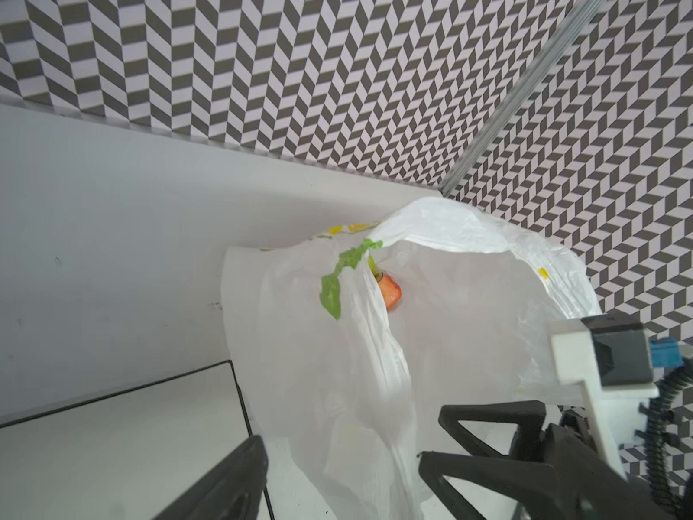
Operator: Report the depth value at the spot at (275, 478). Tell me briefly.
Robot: Close to 0.316 metres.
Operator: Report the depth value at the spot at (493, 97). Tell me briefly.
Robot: Close to 0.673 metres.
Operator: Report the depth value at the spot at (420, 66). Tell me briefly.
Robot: Close to 0.574 metres.
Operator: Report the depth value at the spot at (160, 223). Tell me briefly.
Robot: Close to 0.442 metres.
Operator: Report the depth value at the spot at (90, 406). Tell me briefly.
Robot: Close to 0.307 metres.
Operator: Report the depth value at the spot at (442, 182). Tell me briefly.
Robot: Close to 0.854 metres.
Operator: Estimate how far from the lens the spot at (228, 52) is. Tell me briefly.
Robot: Depth: 0.489 metres.
